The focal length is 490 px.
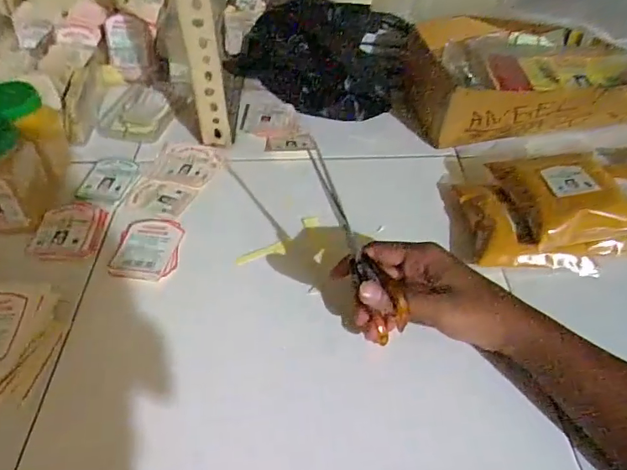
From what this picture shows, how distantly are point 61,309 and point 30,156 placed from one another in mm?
176

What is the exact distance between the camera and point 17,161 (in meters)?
0.49

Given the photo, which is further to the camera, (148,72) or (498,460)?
(148,72)

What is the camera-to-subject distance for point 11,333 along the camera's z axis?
1.336 feet

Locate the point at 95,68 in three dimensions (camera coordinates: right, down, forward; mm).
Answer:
(-308, -234, 690)

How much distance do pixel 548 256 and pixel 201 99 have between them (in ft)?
1.32

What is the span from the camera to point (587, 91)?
0.60m

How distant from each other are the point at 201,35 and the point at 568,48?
0.51 meters

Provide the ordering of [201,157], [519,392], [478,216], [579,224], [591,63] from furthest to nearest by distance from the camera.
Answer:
[591,63] > [201,157] > [478,216] > [579,224] > [519,392]

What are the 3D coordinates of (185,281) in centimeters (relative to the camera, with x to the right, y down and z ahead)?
(-12.5, 4.5, 47.3)

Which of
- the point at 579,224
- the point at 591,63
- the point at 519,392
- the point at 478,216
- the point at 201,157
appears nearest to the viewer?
the point at 519,392

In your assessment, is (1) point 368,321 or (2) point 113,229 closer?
(1) point 368,321

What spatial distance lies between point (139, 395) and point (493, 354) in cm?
28.9

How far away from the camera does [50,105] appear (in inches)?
22.40

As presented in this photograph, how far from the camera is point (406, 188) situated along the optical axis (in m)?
0.57

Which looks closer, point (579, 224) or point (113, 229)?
point (579, 224)

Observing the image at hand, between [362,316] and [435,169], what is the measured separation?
0.847 ft

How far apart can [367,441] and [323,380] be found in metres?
0.07

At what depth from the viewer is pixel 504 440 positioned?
0.39 meters

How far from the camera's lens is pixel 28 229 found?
1.634ft

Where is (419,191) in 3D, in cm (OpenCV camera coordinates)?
(12.0, -4.9, 56.5)

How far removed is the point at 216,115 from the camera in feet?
1.94

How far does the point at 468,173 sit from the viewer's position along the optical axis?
0.59 metres
